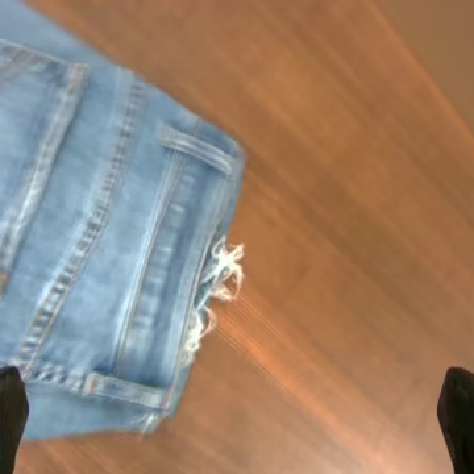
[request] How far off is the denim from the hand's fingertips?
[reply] It measures 20.0 centimeters.
